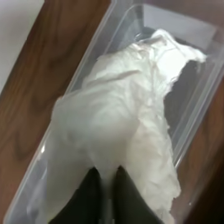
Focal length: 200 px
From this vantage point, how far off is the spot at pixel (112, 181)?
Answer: Roughly 9 cm from the viewpoint.
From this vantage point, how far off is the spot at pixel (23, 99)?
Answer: Roughly 34 cm from the viewpoint.
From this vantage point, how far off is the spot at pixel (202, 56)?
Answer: Roughly 28 cm from the viewpoint.
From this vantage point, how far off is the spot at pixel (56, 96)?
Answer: Roughly 33 cm from the viewpoint.
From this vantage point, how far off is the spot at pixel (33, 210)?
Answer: Roughly 25 cm from the viewpoint.
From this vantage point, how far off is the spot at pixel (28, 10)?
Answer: Roughly 33 cm from the viewpoint.
